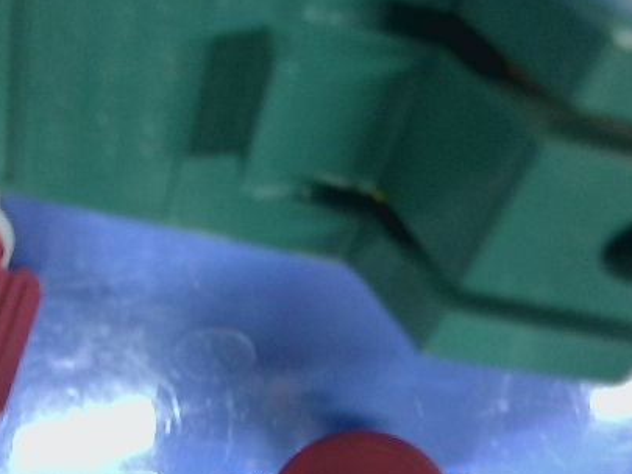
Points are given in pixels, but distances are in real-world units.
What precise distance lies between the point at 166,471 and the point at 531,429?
0.093m

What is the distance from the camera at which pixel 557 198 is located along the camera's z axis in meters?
0.065

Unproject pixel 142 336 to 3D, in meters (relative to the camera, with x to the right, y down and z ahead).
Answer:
(-0.036, 0.021, 0.150)

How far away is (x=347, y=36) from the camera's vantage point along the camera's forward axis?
7.1cm

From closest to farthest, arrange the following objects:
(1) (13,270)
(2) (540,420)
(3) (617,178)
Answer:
(3) (617,178), (1) (13,270), (2) (540,420)

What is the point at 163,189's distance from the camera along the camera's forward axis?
0.079 meters

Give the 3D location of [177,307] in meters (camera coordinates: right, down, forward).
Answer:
(-0.028, 0.014, 0.146)

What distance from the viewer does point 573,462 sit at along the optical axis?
0.636ft

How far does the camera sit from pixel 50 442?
167 mm

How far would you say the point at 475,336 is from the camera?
0.073m

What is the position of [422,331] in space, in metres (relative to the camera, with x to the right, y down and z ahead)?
(0.011, 0.010, 0.074)

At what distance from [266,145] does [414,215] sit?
17 millimetres

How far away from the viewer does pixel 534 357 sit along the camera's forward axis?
0.245 feet

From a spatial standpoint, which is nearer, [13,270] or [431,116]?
[431,116]

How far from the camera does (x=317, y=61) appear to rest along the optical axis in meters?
0.072

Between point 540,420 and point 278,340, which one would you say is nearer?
point 278,340

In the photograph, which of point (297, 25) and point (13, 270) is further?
point (13, 270)

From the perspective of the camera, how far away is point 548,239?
6.7 cm

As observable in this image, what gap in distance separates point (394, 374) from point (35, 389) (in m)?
0.080

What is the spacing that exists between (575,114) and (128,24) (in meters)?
0.042

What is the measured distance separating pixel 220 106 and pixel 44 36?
0.018 metres

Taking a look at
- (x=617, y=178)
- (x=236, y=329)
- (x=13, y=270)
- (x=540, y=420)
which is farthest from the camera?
(x=540, y=420)

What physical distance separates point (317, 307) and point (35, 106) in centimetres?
8.7
